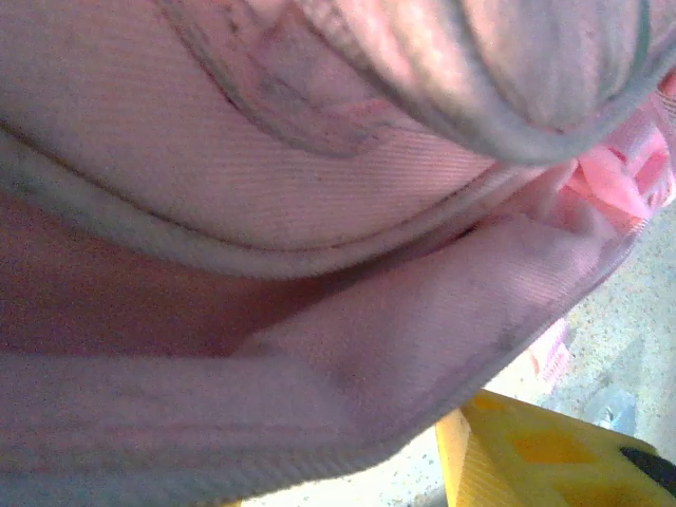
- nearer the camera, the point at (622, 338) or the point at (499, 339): The point at (499, 339).
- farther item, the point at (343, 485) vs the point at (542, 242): The point at (343, 485).
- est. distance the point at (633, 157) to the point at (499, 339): 9.0 centimetres.
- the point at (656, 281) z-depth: 30.1 centimetres.
